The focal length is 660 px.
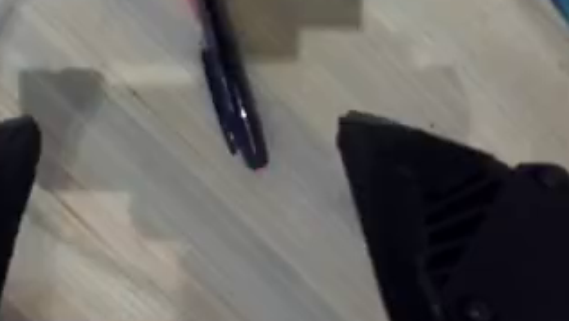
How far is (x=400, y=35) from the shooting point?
27.3 cm

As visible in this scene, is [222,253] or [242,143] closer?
[242,143]

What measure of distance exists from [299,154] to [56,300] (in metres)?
0.136

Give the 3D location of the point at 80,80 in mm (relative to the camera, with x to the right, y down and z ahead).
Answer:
(-86, -33, 268)

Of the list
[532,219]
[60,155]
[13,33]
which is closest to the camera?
[532,219]

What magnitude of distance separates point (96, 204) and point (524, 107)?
0.188 m

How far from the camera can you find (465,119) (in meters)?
0.290

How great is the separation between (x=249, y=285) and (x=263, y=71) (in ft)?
0.342

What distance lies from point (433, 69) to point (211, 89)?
9.1 centimetres

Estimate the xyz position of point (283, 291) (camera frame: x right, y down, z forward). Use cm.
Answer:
(-0.2, 6.0, 31.9)

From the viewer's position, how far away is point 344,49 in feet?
0.896

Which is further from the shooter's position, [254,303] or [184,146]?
[254,303]

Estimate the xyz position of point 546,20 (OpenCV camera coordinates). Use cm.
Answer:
(10.3, -5.6, 27.6)

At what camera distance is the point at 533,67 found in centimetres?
28.3

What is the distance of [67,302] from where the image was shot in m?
0.312

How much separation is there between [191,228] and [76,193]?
54mm

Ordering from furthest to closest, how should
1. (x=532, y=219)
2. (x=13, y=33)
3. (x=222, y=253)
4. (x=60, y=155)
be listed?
1. (x=222, y=253)
2. (x=60, y=155)
3. (x=13, y=33)
4. (x=532, y=219)

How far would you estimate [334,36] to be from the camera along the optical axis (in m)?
0.270

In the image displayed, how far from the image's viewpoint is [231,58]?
26.5 centimetres

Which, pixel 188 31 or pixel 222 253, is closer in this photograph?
pixel 188 31

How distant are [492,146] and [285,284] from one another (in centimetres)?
11.0

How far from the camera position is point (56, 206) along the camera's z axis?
291mm

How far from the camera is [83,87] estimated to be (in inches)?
10.61
